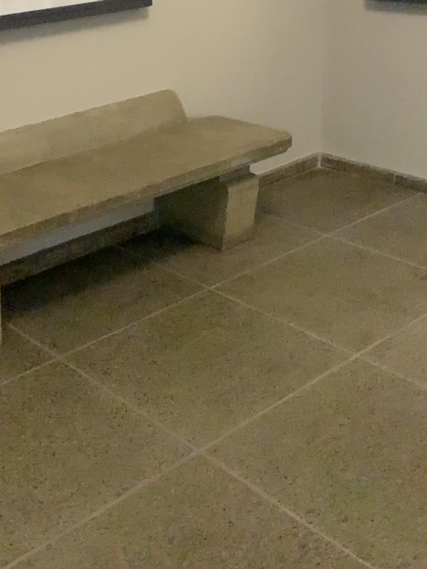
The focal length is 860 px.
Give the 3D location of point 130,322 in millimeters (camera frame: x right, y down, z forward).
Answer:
(-293, 132, 3056)

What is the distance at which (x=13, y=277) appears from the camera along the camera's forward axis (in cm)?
333

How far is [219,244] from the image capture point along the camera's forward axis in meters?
3.60

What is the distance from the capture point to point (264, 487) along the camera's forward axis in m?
2.26

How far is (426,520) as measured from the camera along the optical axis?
214cm

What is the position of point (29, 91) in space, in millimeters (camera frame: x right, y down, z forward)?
(-701, -734, 3187)

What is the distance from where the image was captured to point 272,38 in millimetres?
3993

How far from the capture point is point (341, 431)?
2.46 meters

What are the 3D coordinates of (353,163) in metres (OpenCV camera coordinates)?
(0.71, -0.61, 4.37)

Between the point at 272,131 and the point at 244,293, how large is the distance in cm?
89

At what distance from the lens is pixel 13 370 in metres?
2.78

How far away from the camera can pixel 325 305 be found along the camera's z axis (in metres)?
3.12

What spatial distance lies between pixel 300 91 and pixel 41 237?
1921 millimetres

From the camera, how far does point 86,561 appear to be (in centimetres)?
204
